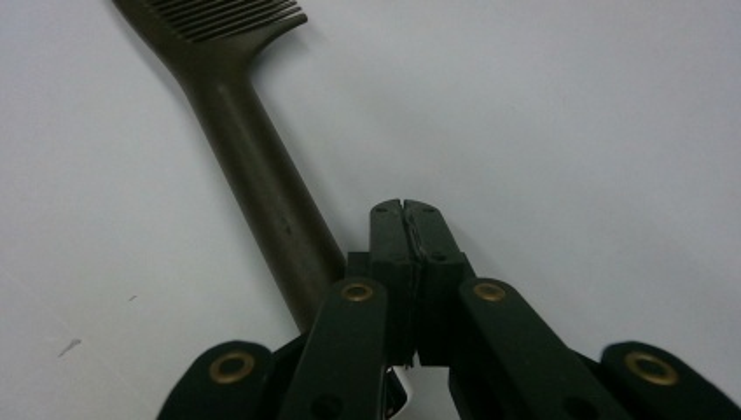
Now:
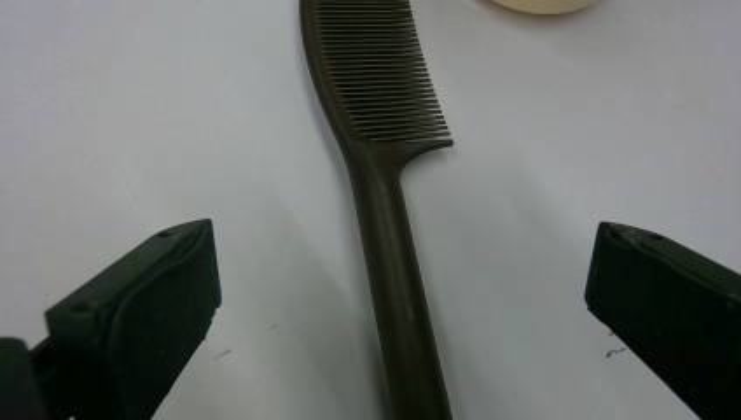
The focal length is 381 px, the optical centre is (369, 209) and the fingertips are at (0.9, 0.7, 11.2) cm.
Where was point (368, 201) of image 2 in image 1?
[208, 111]
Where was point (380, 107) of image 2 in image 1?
[204, 5]
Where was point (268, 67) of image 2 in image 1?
out of view
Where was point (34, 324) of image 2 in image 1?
out of view
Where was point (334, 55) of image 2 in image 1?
out of view
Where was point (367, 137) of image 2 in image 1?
[195, 41]
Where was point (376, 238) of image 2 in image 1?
[228, 152]
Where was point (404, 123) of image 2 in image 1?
[240, 12]
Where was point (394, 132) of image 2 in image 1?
[228, 26]
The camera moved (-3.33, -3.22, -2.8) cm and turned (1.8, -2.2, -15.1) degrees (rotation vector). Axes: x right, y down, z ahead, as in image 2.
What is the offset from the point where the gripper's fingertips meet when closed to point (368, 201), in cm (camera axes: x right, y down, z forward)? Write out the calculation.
In image 1: (208, 111)
Lens distortion: small
Corrected for the turn = (208, 111) rotated by (-1.8, 2.2, 15.1) degrees = (255, 89)
Shift in x = 255 - 368 = -113 px
Pixels from centre = 255 - 369 = -114 px
Depth = (focal length * move right - pixels from centre * move ahead) / shift = (381 * (-3.33) - (-114) * (-2.8)) / (-113) = (-1268.73 - 319.2) / (-113) = -1587.93 / (-113) = 14.1 cm
Right of the camera = (x - centre x) * depth / focal length = (368 - 369) * 14.1 / 381 = 0.0 cm
Down from the camera = (y - centre y) * depth / focal length = (201 - 209) * 14.1 / 381 = -0.3 cm
From the fingertips = (right, down, depth) - fingertips = (0.0, -0.3, 14.1) - (0.9, 0.7, 11.2) = (-0.9, -1.0, 2.9) cm
Between the fingers? no
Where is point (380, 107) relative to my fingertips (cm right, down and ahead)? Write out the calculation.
In image 1: (204, 5)
Lens distortion: small
Corrected for the turn = (204, 5) rotated by (-1.8, 2.2, 15.1) degrees = (279, -10)
Shift in y = -10 - 107 = -117 px
Pixels from centre = -10 - 209 = -219 px
Depth = (focal length * move down - pixels from centre * move ahead) / shift = (381 * (-3.22) - (-219) * (-2.8)) / (-117) = (-1226.82 - 613.2) / (-117) = -1840.02 / (-117) = 15.7 cm
Right of the camera = (x - centre x) * depth / focal length = (380 - 369) * 15.7 / 381 = 0.5 cm
Down from the camera = (y - centre y) * depth / focal length = (107 - 209) * 15.7 / 381 = -4.2 cm
From the fingertips = (right, down, depth) - fingertips = (0.5, -4.2, 15.7) - (0.9, 0.7, 11.2) = (-0.4, -4.9, 4.5) cm
Between the fingers? no
